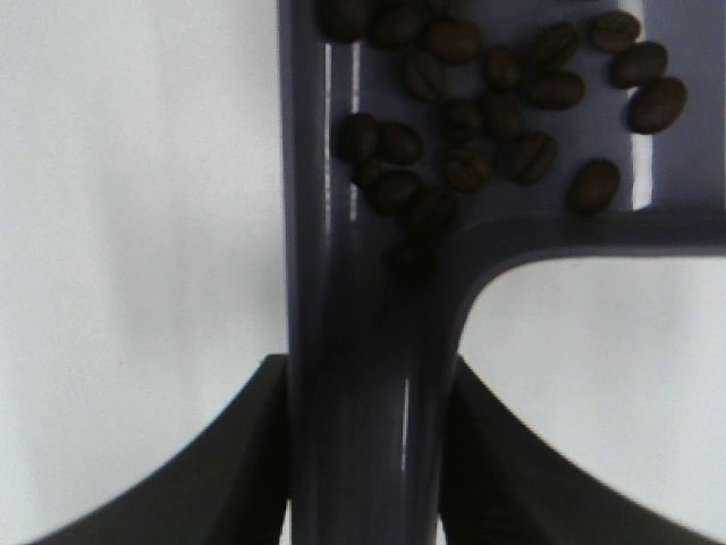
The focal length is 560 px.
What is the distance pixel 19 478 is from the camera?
0.181m

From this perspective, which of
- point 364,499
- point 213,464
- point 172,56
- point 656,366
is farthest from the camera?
point 656,366

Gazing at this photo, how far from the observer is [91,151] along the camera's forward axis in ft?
0.531

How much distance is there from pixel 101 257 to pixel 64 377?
41 millimetres

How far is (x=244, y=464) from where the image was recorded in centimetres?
7.8

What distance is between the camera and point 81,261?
16.8 cm

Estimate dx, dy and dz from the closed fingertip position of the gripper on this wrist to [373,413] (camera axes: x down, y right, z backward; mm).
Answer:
(8, 3, -14)

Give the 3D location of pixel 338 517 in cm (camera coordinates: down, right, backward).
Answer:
(6.5, -0.5, -13.5)

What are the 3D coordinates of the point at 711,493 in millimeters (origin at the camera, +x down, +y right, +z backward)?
(83, 118, -190)

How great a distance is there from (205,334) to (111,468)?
55mm

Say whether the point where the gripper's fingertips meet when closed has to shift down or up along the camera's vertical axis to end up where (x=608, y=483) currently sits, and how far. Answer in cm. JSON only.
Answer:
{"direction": "down", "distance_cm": 4.6}

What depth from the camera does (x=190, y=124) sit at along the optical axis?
16.1cm

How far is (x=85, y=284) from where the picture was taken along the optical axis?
169 millimetres

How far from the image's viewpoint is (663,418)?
0.602ft

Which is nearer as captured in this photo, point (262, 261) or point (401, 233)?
point (401, 233)

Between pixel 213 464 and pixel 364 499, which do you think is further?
pixel 364 499

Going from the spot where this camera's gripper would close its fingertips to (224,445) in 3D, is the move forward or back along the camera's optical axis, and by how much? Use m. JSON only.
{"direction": "back", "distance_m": 0.039}

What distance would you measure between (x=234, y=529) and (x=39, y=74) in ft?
0.465

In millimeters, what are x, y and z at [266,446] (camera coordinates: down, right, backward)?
(32, -15, -91)

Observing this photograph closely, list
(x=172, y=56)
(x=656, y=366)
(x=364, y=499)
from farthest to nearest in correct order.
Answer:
(x=656, y=366) > (x=172, y=56) > (x=364, y=499)

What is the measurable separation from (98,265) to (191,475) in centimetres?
11.2

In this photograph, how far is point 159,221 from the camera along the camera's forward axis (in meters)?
0.166

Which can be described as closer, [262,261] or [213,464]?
[213,464]

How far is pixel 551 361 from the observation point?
17.8 centimetres

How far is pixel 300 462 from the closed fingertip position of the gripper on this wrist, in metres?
0.020

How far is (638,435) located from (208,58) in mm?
177
